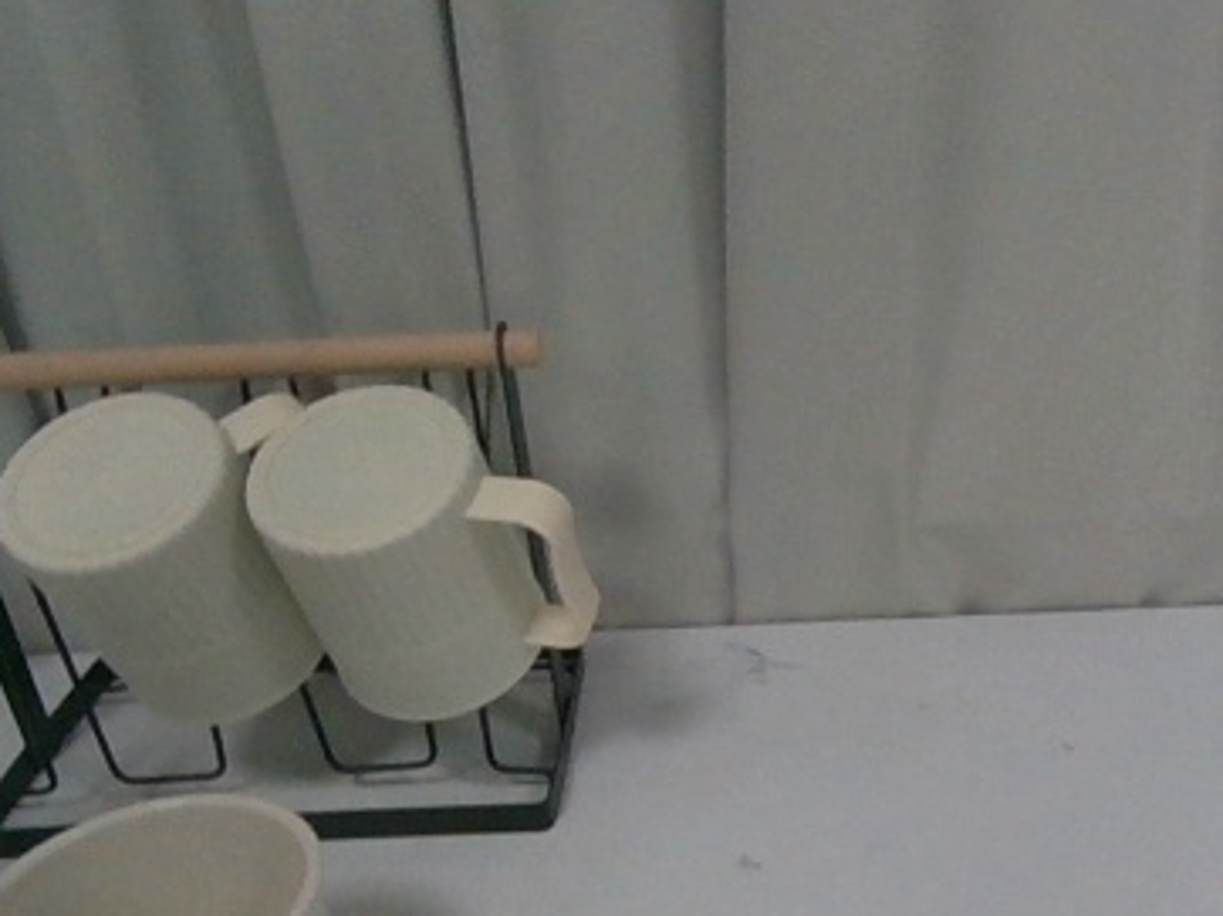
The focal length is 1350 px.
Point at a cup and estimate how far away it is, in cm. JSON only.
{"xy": [116, 505], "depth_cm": 42.5}
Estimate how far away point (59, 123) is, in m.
0.488
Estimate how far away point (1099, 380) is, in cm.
57.5
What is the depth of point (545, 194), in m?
0.509
